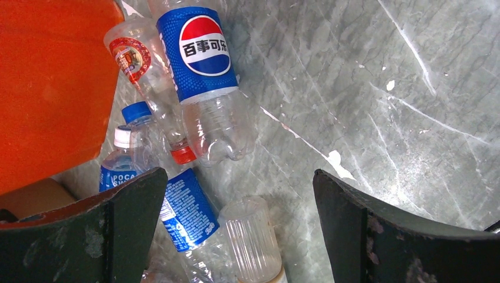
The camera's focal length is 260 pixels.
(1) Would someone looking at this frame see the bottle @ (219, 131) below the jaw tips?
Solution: no
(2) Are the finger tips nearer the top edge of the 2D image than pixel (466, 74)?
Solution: no
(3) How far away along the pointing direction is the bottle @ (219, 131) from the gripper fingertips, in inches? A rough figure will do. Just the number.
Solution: 3
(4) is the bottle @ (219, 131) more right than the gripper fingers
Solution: no
